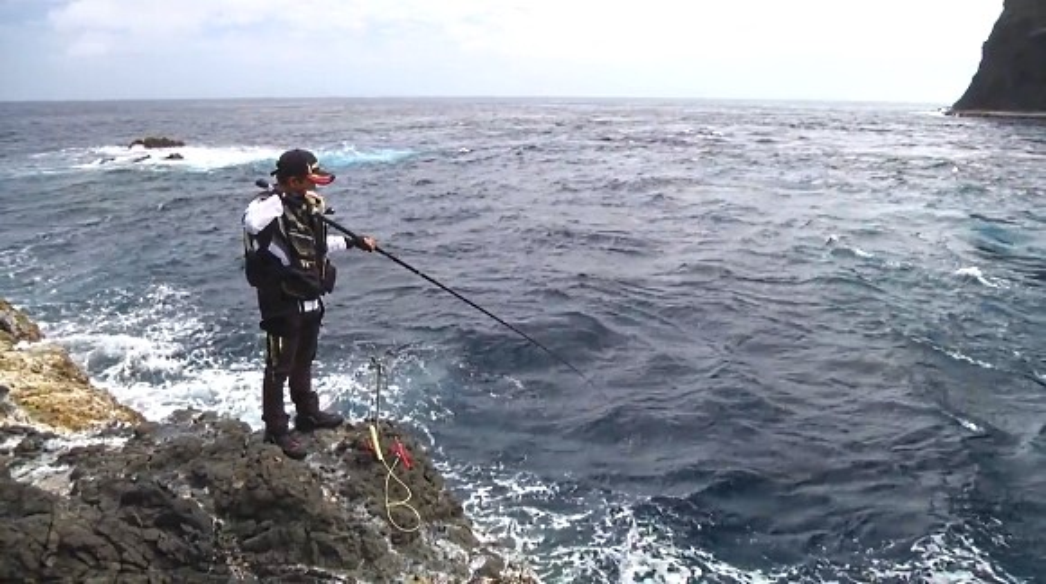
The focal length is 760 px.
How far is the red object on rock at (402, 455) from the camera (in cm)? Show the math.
Opposite edges: (393, 439), (411, 467)
True size ≈ 29.3 cm
Size in pixels = √((411 − 393)² + (467 − 439)²) = 33 px
Depth = focal length × true size / size in pixels = 760 × 29.3 / 33 = 674.8 cm
